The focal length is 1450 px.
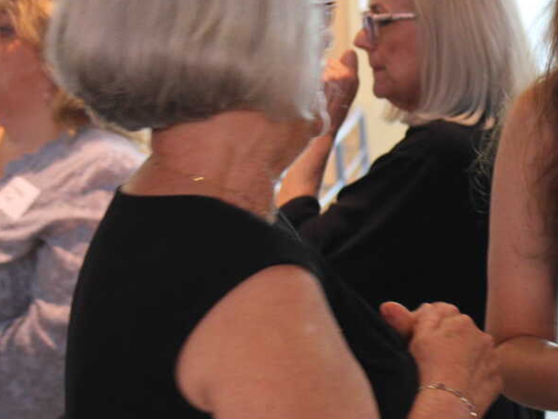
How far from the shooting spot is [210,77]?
1.42 meters

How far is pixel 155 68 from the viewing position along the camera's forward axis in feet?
4.66

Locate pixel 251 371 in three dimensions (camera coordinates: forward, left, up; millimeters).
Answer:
(1303, 24, -144)

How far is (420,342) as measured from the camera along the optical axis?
153 cm

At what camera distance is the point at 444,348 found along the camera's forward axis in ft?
4.97

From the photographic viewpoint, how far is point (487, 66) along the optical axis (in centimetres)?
243

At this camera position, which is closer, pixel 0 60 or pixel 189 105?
pixel 189 105

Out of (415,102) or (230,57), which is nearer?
(230,57)

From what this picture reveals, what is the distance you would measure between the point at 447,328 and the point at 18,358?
1.34 meters

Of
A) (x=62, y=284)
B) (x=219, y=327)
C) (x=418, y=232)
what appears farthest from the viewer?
(x=62, y=284)

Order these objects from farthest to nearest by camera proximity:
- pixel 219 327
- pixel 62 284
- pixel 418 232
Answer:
pixel 62 284 > pixel 418 232 > pixel 219 327

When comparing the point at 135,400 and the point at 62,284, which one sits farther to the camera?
the point at 62,284

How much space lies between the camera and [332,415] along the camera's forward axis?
1309 millimetres

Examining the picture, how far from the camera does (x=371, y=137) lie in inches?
255

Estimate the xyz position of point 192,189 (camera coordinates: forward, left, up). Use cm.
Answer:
(145, 8, 2)

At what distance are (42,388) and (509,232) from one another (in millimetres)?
1194

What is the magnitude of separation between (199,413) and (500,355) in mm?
419

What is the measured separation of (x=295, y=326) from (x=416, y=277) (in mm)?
1027

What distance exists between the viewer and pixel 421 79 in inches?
96.1

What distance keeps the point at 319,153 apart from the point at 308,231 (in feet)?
1.11

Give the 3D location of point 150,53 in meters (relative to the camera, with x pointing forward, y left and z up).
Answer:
(1.42, 0.12, 0.15)

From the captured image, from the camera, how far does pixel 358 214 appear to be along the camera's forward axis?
91.7 inches

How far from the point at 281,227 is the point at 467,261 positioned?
932mm
